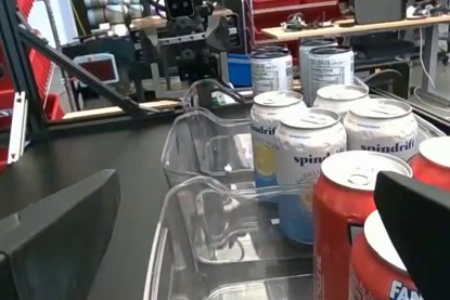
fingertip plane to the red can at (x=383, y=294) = 1.6 centimetres
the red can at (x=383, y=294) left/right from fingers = 6.1 centimetres right
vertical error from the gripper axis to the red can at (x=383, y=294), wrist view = 6.4 centimetres down
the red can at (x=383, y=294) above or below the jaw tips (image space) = below
